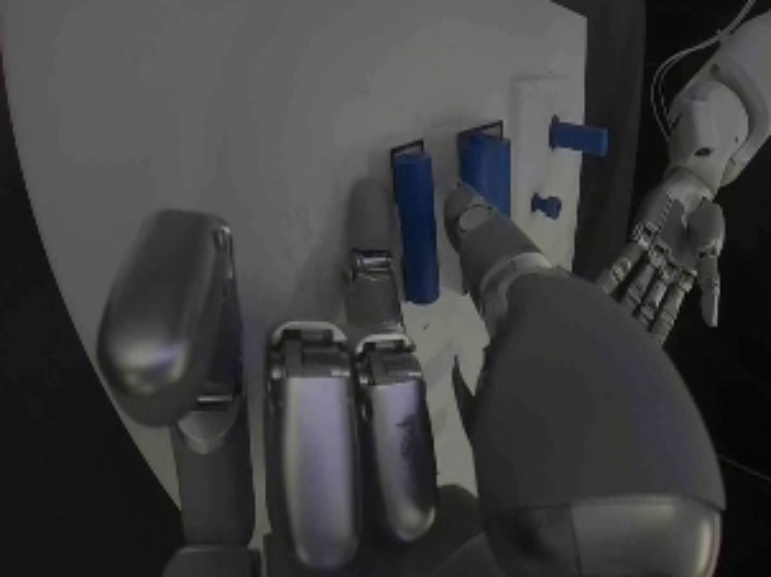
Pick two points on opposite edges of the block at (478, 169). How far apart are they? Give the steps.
Real span ≈ 2.5 cm
Edges: (460, 169), (509, 169)
Span in pixels = 509 − 460 = 49 px
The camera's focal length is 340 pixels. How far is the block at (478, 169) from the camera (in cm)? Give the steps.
Depth = focal length × real span / span in pixels = 340 × 2.5 / 49 = 17.3 cm
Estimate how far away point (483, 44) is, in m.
0.183
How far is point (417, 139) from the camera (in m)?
0.161
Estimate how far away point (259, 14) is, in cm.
9.3
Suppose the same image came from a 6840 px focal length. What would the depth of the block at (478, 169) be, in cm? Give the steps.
Depth = focal length × real span / span in pixels = 6840 × 2.5 / 49 = 349.0 cm
